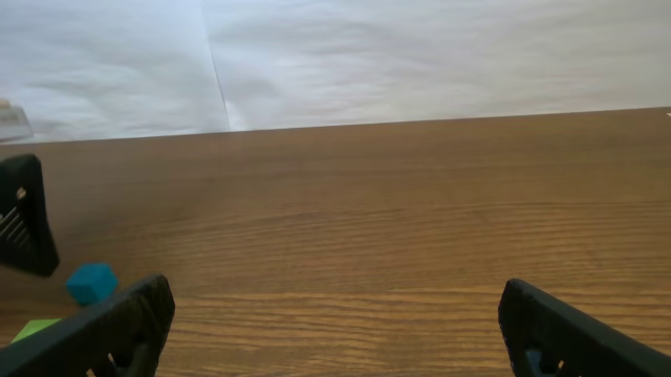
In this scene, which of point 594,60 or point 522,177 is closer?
point 522,177

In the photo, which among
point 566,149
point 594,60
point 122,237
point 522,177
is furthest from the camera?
point 594,60

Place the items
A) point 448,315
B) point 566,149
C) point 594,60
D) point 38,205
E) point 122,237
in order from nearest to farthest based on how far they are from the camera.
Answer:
point 38,205, point 448,315, point 122,237, point 566,149, point 594,60

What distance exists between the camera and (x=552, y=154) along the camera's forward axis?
1.589 feet

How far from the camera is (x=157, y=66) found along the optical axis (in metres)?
0.58

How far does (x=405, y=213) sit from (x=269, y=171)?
0.21m

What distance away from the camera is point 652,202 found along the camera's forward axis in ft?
1.25

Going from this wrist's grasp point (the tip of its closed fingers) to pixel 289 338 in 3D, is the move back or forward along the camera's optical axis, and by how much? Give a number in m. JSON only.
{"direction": "forward", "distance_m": 0.178}

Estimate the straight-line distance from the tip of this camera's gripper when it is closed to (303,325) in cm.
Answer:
20.6

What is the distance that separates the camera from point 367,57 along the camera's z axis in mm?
559

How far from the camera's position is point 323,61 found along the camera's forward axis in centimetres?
56.6

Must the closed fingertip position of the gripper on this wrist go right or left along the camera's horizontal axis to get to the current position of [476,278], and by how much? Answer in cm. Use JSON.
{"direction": "right", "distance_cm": 12.8}

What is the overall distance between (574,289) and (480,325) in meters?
0.10

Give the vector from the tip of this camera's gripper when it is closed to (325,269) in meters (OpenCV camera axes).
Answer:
(-0.011, 0.047, 0.238)

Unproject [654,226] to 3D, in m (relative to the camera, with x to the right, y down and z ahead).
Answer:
(0.329, 0.035, 0.350)

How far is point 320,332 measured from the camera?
0.28m

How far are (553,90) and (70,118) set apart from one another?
0.88m

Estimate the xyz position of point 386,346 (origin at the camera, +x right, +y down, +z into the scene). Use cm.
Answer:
(3.9, 11.9, 26.4)

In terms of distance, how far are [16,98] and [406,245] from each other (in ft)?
2.46

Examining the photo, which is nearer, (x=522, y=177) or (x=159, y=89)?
(x=522, y=177)

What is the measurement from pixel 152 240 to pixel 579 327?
0.42 meters

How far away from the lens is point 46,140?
67.2 cm

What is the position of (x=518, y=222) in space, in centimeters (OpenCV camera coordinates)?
(19.9, 3.3, 37.1)

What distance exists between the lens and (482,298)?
294 mm

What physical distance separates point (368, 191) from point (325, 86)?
0.786 feet

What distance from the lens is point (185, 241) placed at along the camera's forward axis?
1.270 feet

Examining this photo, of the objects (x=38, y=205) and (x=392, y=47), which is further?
(x=392, y=47)
